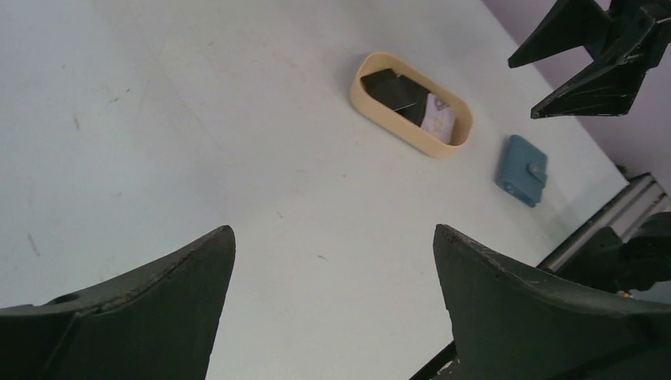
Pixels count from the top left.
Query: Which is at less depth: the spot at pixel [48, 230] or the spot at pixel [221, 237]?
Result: The spot at pixel [221, 237].
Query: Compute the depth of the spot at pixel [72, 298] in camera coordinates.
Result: 7.8 cm.
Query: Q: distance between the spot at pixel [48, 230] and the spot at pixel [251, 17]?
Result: 38.7 cm.
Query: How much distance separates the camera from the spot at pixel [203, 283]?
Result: 11.4 cm.
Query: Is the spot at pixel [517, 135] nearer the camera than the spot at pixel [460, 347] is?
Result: Nope.
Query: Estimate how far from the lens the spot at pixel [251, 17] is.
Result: 51.5 cm.
